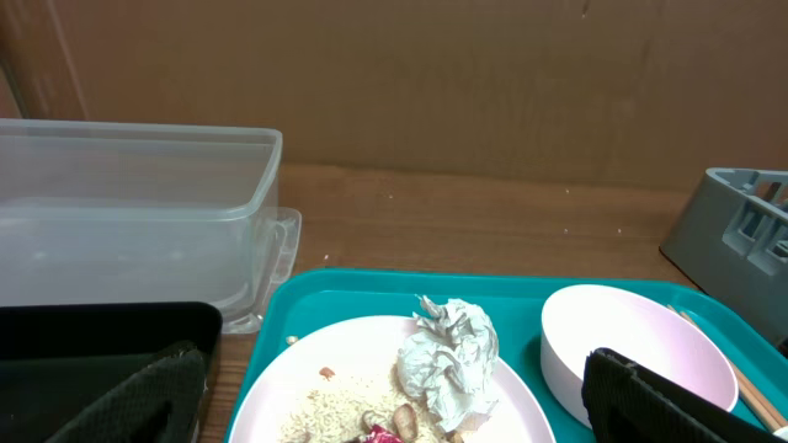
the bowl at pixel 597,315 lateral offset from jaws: 165 mm right
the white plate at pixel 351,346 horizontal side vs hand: Left
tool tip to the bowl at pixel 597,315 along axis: 186 mm
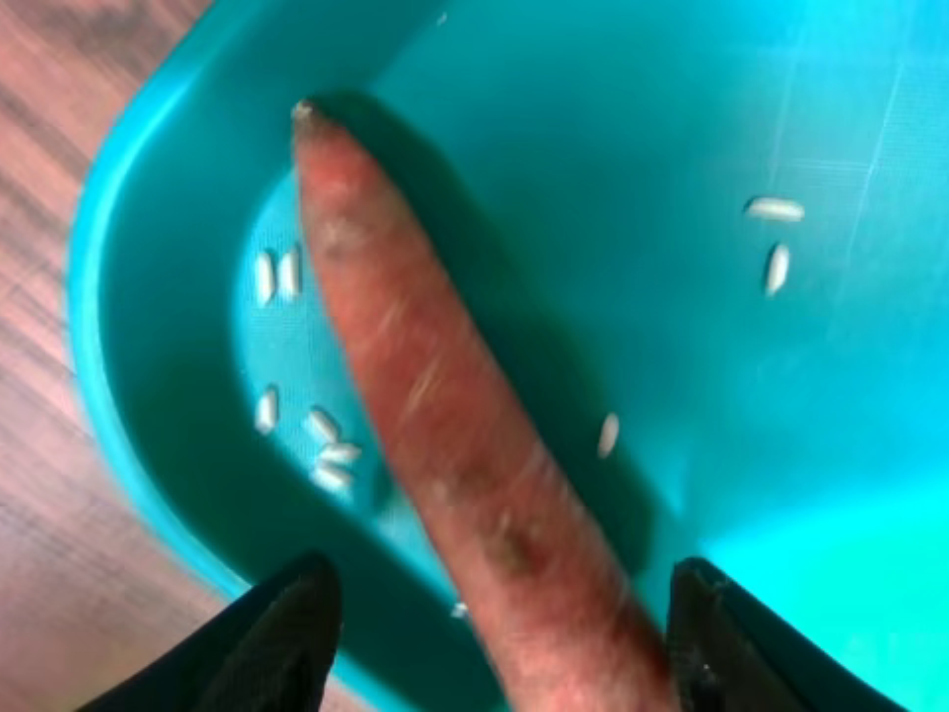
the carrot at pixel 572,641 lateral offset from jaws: 10 mm right
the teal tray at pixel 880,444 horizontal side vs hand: Right
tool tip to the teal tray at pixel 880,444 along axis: 15 mm
